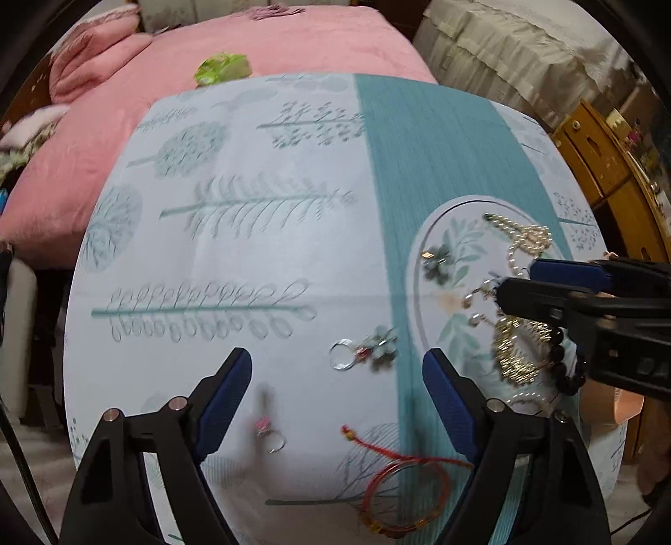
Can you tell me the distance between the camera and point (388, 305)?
164mm

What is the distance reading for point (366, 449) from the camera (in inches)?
5.24

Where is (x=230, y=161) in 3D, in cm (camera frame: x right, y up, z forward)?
(-9.2, 11.0, 19.8)

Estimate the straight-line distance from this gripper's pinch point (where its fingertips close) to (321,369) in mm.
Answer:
25

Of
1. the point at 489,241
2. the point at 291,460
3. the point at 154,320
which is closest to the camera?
the point at 291,460

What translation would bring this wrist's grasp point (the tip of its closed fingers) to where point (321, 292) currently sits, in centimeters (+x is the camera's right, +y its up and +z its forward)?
(-0.7, 3.0, 3.3)

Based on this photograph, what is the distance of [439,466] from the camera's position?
0.424 ft

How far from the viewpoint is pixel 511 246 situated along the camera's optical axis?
18.6 cm

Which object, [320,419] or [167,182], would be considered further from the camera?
[167,182]

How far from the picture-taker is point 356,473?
0.13 metres

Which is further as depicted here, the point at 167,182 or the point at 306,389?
the point at 167,182

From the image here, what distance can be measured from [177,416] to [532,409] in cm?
23.1

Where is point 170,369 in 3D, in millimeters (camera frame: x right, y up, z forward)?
(-108, -56, 140)

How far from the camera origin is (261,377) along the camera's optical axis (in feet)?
0.47

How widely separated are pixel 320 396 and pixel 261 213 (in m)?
0.13

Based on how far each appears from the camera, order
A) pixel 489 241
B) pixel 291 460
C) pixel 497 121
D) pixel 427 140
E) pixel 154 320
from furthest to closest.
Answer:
pixel 497 121 > pixel 427 140 > pixel 489 241 > pixel 154 320 > pixel 291 460

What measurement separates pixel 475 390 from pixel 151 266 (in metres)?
0.22

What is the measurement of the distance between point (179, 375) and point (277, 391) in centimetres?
6.8

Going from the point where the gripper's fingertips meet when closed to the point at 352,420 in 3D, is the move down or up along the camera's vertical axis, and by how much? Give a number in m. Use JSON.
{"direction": "down", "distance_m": 0.046}

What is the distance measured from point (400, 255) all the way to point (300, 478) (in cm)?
16.2

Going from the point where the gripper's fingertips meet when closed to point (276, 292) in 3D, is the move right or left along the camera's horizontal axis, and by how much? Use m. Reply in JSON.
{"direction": "left", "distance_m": 0.037}

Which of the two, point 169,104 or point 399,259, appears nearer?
point 399,259

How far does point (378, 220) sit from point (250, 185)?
104 millimetres

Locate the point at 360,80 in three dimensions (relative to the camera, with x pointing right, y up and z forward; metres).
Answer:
(0.034, 0.269, 0.260)

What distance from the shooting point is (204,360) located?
0.14 m

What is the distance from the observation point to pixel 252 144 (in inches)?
8.12

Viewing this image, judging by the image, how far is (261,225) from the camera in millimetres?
177
